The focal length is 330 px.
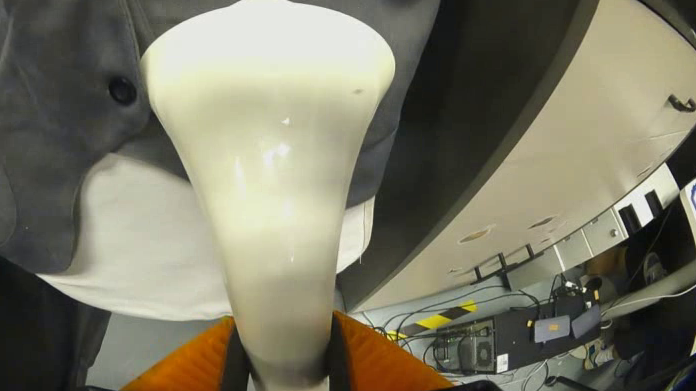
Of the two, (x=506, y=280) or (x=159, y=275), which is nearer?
(x=159, y=275)

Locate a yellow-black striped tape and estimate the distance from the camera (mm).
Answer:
(443, 316), 1165 mm

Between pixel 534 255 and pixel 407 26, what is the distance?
0.645 m

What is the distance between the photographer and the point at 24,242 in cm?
17.1

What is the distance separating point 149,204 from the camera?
0.196m

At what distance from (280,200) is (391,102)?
0.119 m

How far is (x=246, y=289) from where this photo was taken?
113 mm

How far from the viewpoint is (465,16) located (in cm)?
16.0

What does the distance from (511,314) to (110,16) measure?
3.436 ft

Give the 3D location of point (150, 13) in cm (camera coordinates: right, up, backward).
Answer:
(-8.3, 9.4, -10.4)

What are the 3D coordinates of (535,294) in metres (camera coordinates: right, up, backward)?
(0.800, -0.461, -1.146)

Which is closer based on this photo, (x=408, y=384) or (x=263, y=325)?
(x=408, y=384)

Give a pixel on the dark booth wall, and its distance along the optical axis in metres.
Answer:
[488, 76], 0.169 metres

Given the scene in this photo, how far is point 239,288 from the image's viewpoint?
115 millimetres

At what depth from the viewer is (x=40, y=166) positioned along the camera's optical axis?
5.29 inches

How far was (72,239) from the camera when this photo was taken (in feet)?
0.634

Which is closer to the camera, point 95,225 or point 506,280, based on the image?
point 95,225

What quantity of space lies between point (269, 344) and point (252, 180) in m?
0.072

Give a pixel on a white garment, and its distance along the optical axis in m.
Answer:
[143,246], 0.229 m

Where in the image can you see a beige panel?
(598, 146)

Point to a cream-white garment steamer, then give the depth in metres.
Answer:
(270, 156), 0.110 metres

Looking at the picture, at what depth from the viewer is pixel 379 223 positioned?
437 millimetres
